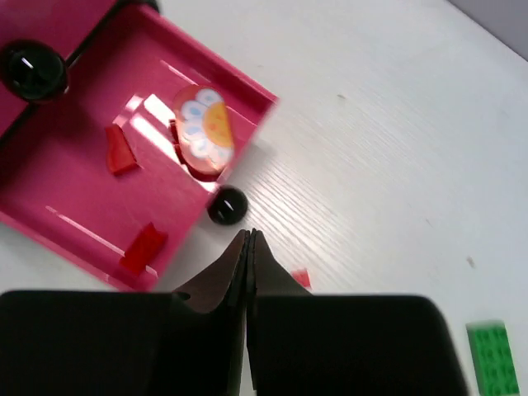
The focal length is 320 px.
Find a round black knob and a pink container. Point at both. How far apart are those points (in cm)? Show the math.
Round black knob: pixel (228, 209), depth ≈ 23.0 cm
Pink container: pixel (61, 197), depth ≈ 23.6 cm
Offset in the image plane ≈ 12.4 cm
Depth offset = 23.6 − 23.0 = 0.6 cm
Straight-line distance = √(offset in the image plane² + depth offset²) = √(12.4² + 0.6²) = 12.4 cm
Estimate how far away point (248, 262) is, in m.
0.105
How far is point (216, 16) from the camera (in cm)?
34.0
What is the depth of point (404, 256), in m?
0.312
